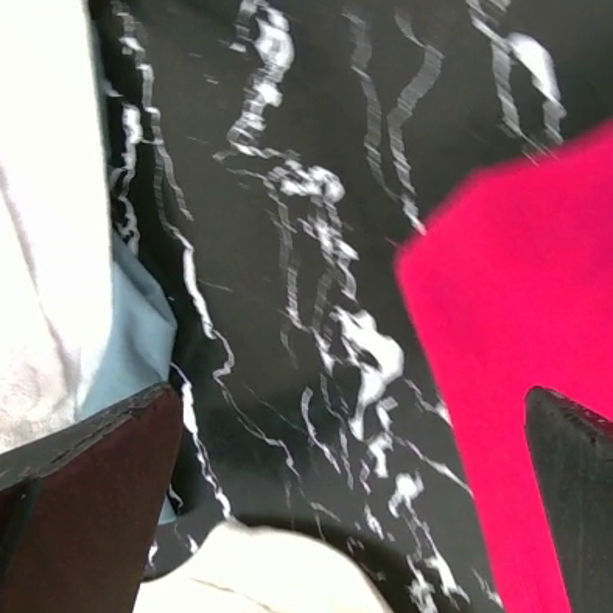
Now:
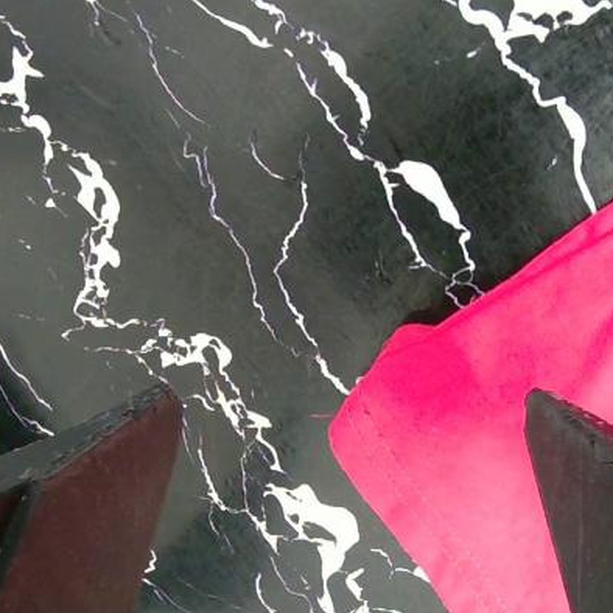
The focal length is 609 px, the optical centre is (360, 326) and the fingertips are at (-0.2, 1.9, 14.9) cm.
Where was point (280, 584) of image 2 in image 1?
[323, 402]
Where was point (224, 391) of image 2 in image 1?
[328, 222]
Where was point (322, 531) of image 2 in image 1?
[371, 358]
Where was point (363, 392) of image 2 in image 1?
[429, 247]
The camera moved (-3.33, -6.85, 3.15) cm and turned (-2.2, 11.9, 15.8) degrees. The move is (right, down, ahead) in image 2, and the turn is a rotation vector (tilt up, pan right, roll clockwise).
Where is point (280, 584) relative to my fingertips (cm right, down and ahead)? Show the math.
Same point in image 1: (323, 402)
Lens distortion: small
Without the rotation = (323, 402) rotated by (2.2, -11.9, -15.8) degrees = (215, 406)
Shift in y = 406 − 584 = -178 px
Pixels from centre = 406 − 326 = 80 px
Depth = (focal length × move down − pixels from centre × move ahead) ÷ shift = (609 × (-6.85) − 80 × 3.15) ÷ (-178) = (-4171.65 − 252) ÷ (-178) = -4423.65 ÷ (-178) = 24.9 cm
Right of the camera = (x − centre x) × depth ÷ focal length = (280 − 360) × 24.9 ÷ 609 = -3.3 cm
Down from the camera = (y − centre y) × depth ÷ focal length = (584 − 326) × 24.9 ÷ 609 = 10.5 cm
Offset = (right, down, depth) − fingertips = (-3.3, 10.5, 24.9) − (-0.2, 1.9, 14.9) = (-3.1, 8.6, 10.0) cm
Would closing now pinch that exact spot? no
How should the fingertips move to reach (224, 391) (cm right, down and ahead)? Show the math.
Same point in image 1: (328, 222)
Lens distortion: small
Without the rotation = (328, 222) rotated by (2.2, -11.9, -15.8) degrees = (167, 225)
Shift in y = 225 − 391 = -166 px
Pixels from centre = 225 − 326 = -101 px
Depth = (focal length × move down − pixels from centre × move ahead) ÷ shift = (609 × (-6.85) − (-101) × 3.15) ÷ (-166) = (-4171.65 − (-318.15)) ÷ (-166) = -3853.5 ÷ (-166) = 23.2 cm
Right of the camera = (x − centre x) × depth ÷ focal length = (224 − 360) × 23.2 ÷ 609 = -5.2 cm
Down from the camera = (y − centre y) × depth ÷ focal length = (391 − 326) × 23.2 ÷ 609 = 2.5 cm
Offset = (right, down, depth) − fingertips = (-5.2, 2.5, 23.2) − (-0.2, 1.9, 14.9) = (-5.0, 0.6, 8.3) cm
Would closing now pinch that exact spot? no
